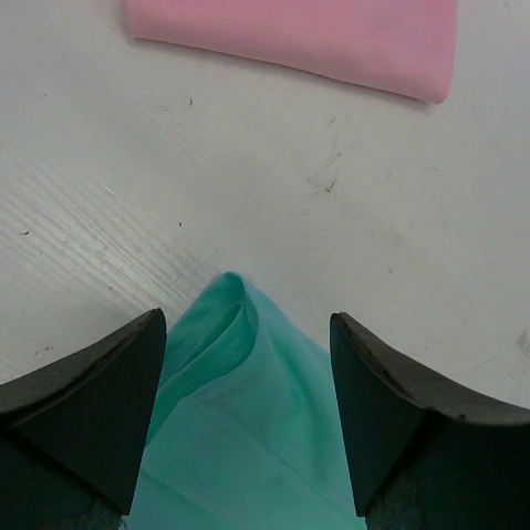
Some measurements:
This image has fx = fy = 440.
the sea-green cloth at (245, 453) L-R distance from jaws:
0.4 cm to the left
